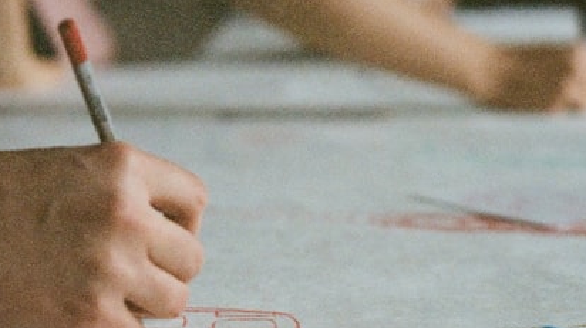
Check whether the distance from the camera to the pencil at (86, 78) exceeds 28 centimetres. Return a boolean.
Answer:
true
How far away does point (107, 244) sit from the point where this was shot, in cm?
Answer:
48.9
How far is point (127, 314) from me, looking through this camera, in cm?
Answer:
50.2
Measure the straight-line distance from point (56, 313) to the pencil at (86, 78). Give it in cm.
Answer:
10.6
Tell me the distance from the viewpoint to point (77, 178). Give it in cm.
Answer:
49.2
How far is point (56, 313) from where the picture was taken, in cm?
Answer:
49.2
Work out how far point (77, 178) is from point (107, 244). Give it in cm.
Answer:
2.6
